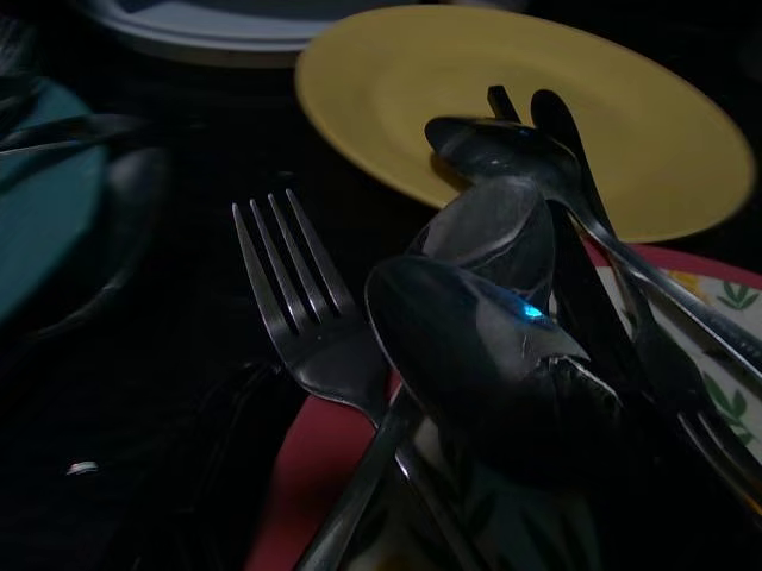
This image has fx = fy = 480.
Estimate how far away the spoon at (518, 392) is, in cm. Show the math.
Actual size ~ 5.7 cm
Opposite edges: (372, 272), (613, 469)
Apparent size = sqrt((613 - 372)**2 + (469 - 272)**2) = 311 px
Distance from the camera = focal length * actual size / apparent size = 480 * 5.7 / 311 = 8.8 cm
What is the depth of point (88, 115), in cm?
19.0
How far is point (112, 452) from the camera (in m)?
0.123
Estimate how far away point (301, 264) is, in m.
0.151
